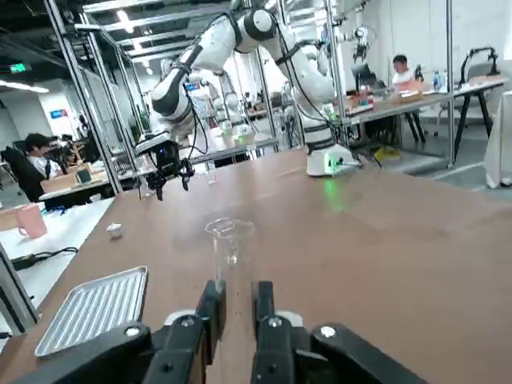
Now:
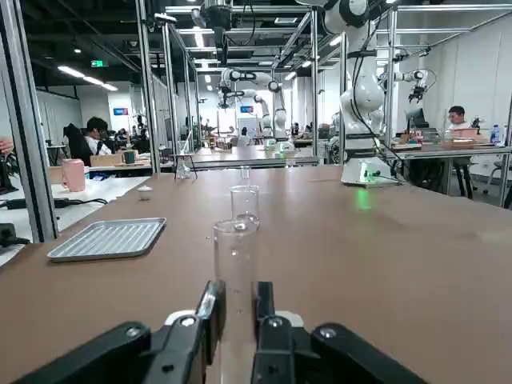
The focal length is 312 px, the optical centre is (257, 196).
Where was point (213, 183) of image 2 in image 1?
[181, 197]
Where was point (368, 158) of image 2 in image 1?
[329, 147]
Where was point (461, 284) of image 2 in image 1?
[440, 304]
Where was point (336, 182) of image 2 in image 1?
[303, 175]
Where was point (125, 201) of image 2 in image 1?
[96, 244]
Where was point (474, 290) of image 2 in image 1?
[452, 311]
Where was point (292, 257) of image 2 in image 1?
[282, 298]
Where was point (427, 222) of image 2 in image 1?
[397, 221]
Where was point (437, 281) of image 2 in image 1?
[419, 304]
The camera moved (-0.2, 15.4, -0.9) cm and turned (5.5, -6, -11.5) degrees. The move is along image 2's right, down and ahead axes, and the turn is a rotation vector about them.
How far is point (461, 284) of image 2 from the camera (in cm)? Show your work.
Same point in image 1: (440, 304)
Lens distortion: small
Without the rotation = (440, 304) rotated by (-5.5, 6, 11.5) degrees = (465, 390)
Shift in y = 390 - 284 = 106 px
Pixels from centre = 390 - 196 = 194 px
Depth = (focal length * move down - pixels from centre * move ahead) / shift = (312 * 15.4 - 194 * (-0.9)) / 106 = (4804.8 - (-174.6)) / 106 = 4979.4 / 106 = 47.0 cm
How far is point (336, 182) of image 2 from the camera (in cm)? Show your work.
Same point in image 1: (303, 175)
Lens distortion: small
Without the rotation = (303, 175) rotated by (-5.5, 6, 11.5) degrees = (337, 218)
Shift in y = 218 - 182 = 36 px
Pixels from centre = 218 - 196 = 22 px
Depth = (focal length * move down - pixels from centre * move ahead) / shift = (312 * 15.4 - 22 * (-0.9)) / 36 = (4804.8 - (-19.8)) / 36 = 4824.6 / 36 = 134.0 cm
